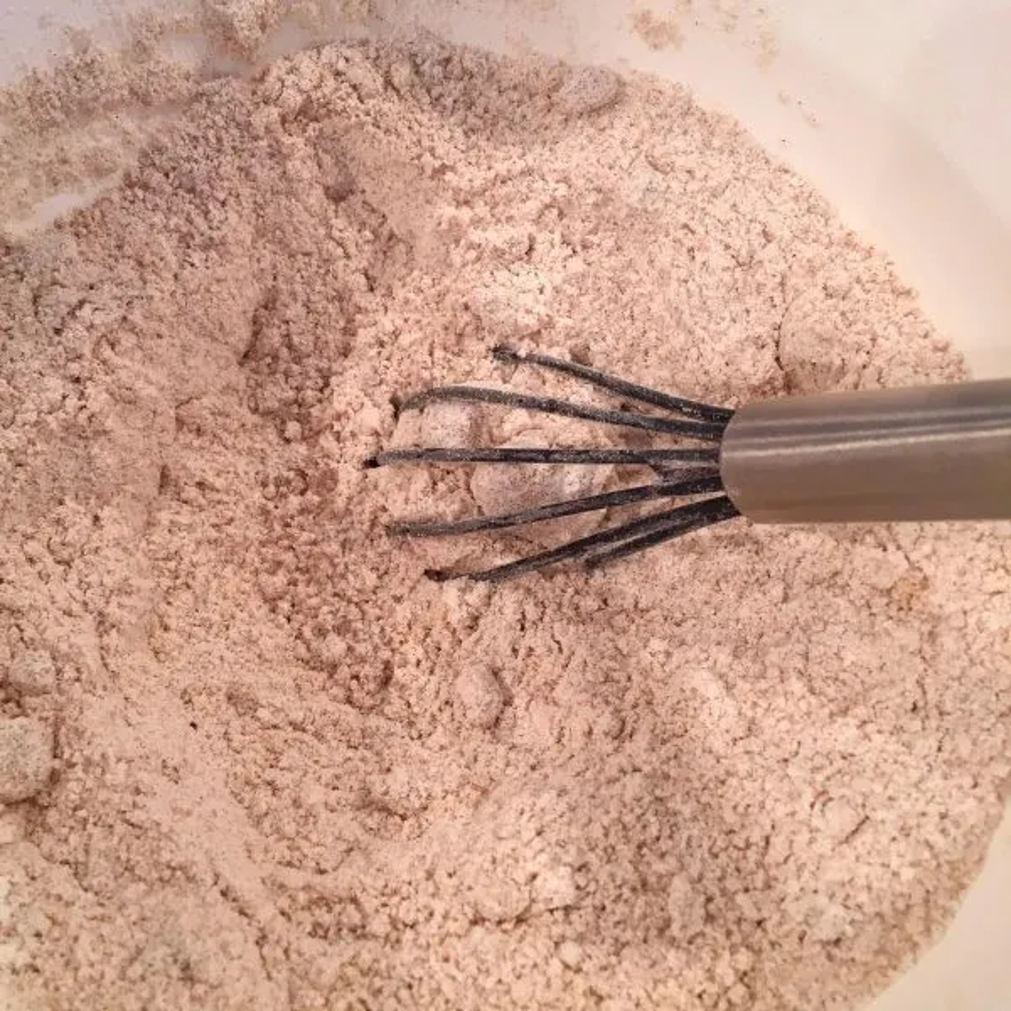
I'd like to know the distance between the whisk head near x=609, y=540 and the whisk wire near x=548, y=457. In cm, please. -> 2 centimetres
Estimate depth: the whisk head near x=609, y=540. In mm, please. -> 293 millimetres
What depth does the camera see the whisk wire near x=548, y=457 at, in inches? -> 11 inches
